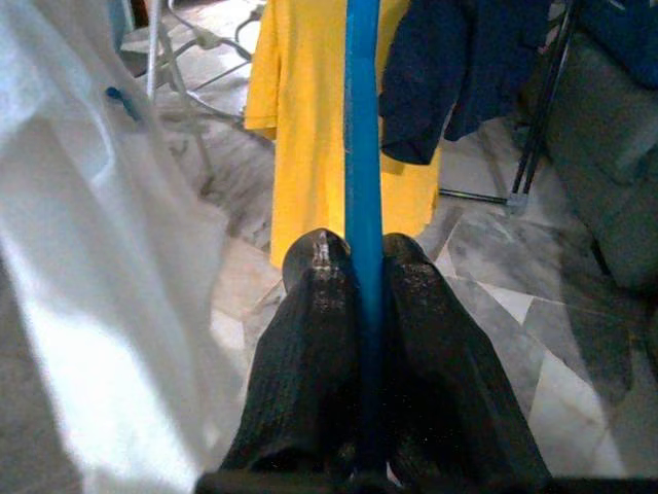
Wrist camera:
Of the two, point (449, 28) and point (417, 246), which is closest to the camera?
point (417, 246)
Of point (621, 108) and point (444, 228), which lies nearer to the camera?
point (621, 108)
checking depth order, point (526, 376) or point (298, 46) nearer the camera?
point (298, 46)
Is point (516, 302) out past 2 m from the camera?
nope
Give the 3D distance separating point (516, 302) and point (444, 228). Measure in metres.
0.277 m
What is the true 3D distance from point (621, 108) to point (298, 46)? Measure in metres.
0.758 m
